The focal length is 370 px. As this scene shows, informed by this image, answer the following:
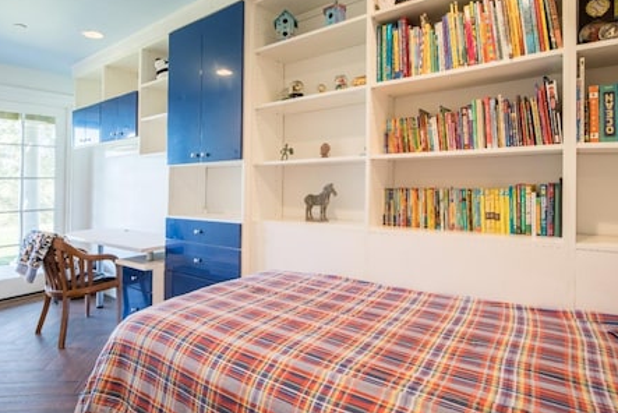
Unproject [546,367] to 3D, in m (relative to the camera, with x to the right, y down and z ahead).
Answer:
(0.57, 0.39, 0.96)

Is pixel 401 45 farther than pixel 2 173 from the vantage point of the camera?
No

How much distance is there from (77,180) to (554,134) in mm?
4694

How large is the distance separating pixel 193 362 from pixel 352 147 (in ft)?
5.18

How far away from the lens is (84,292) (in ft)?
9.36

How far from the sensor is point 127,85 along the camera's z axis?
3.73m

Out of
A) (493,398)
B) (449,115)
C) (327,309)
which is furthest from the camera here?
(449,115)

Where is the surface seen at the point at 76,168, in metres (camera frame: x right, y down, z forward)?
(-2.83, -0.47, 4.27)

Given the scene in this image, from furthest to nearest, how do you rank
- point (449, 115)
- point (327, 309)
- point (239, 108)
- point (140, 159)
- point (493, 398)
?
point (140, 159) → point (239, 108) → point (449, 115) → point (327, 309) → point (493, 398)

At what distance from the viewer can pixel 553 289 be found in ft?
4.96

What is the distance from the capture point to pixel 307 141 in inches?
97.1

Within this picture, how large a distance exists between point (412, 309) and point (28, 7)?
3191mm

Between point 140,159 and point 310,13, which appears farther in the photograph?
point 140,159

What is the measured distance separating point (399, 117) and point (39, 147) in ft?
13.5

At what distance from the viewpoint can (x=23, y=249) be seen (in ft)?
9.39

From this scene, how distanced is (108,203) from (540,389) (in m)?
4.35

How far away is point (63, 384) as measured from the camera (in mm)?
2254

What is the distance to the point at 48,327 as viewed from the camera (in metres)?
3.13

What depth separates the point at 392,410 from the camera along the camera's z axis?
2.59 ft

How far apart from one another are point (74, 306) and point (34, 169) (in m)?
1.65

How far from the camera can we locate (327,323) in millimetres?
1242

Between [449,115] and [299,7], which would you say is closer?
[449,115]

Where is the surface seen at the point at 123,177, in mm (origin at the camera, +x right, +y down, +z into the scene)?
(-2040, -320, 3902)
